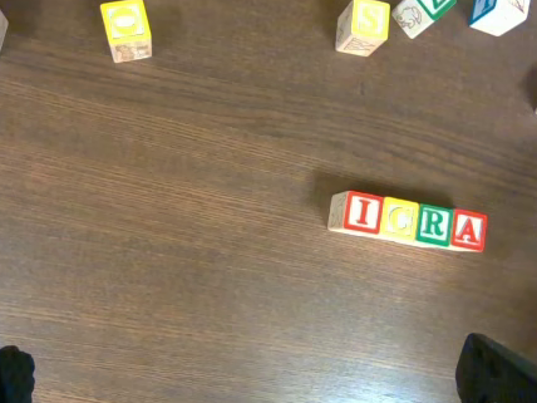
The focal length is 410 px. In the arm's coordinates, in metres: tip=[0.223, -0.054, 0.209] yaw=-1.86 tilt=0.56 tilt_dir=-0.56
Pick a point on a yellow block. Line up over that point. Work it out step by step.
Yellow block: pixel (400, 210)
Spot straight below the gripper: (181, 288)
Error right in the image ≈ 0.166 m
Error up in the image ≈ 0.063 m
Image right, in the arm's axes = (cos(yaw), sin(yaw)) = (cos(-1.86), sin(-1.86)) = (-0.285, -0.958)
Image up, in the arm's axes = (-sin(yaw), cos(yaw)) = (0.958, -0.285)
Move = error right * image right + error up * image up = 0.166 * (-0.285, -0.958) + 0.063 * (0.958, -0.285) = (0.013, -0.177) m
Target = tip + move = (0.223, -0.054) + (0.013, -0.177) = (0.236, -0.231) m
Length of the move = sqrt(0.013^2 + (-0.177)^2) = 0.177 m
Lined up already (within 0.02 m)? 0.177 >= 0.02, so no
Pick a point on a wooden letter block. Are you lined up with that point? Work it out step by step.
Wooden letter block: pixel (361, 35)
Spot straight below the gripper: (181, 288)
Error right in the image ≈ 0.134 m
Error up in the image ≈ 0.198 m
Image right, in the arm's axes = (cos(yaw), sin(yaw)) = (cos(-1.86), sin(-1.86)) = (-0.285, -0.958)
Image up, in the arm's axes = (-sin(yaw), cos(yaw)) = (0.958, -0.285)
Move = error right * image right + error up * image up = 0.134 * (-0.285, -0.958) + 0.198 * (0.958, -0.285) = (0.151, -0.185) m
Target = tip + move = (0.223, -0.054) + (0.151, -0.185) = (0.374, -0.239) m
Length of the move = sqrt(0.151^2 + (-0.185)^2) = 0.239 m
Lined up (within 0.02 m)? 0.239 >= 0.02, so no
